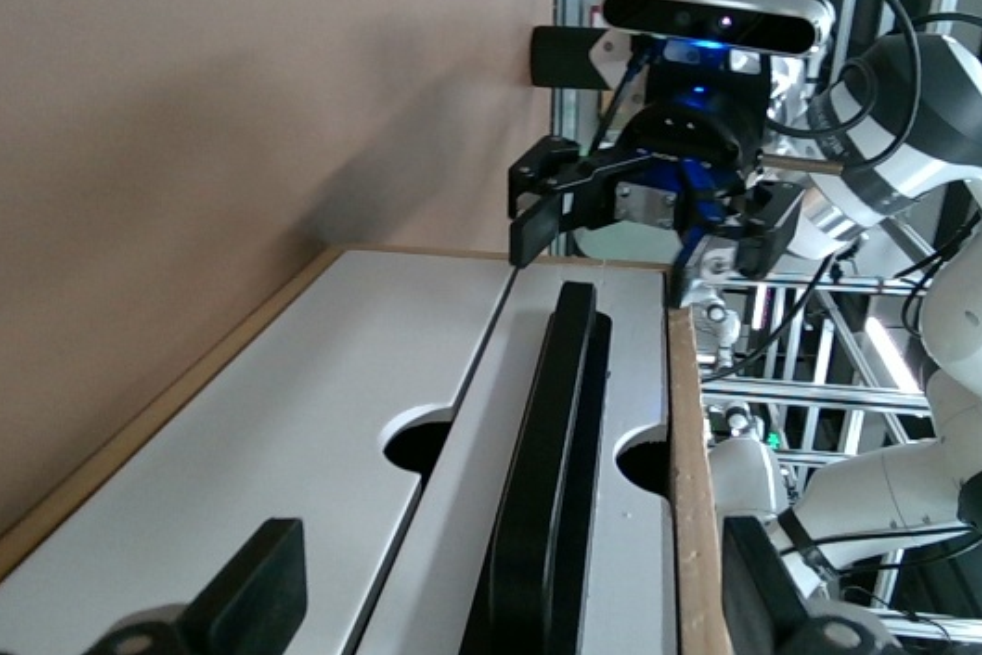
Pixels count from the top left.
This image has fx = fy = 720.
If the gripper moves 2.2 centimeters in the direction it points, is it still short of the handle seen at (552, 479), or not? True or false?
true
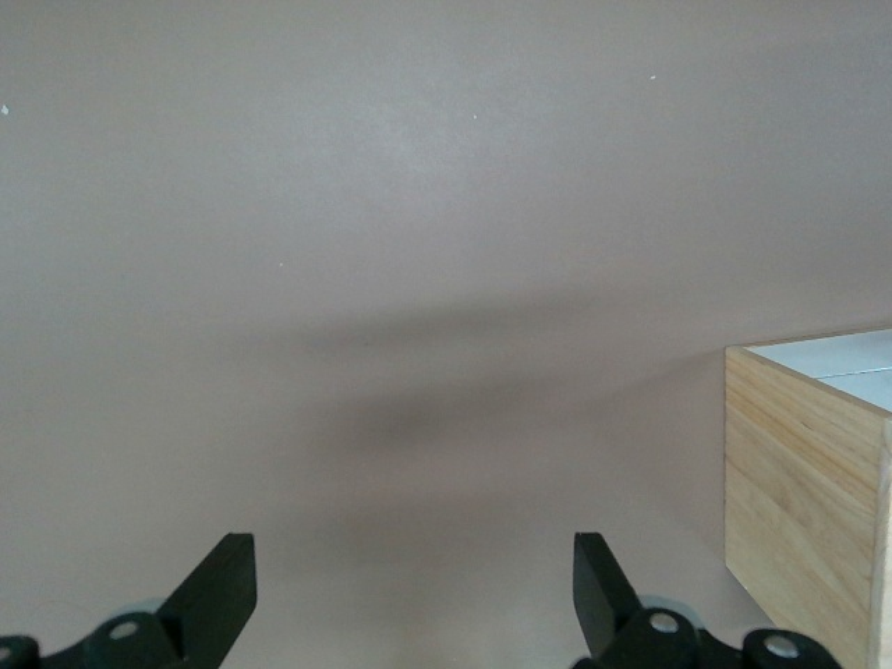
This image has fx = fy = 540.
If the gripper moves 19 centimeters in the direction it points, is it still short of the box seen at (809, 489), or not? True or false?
true
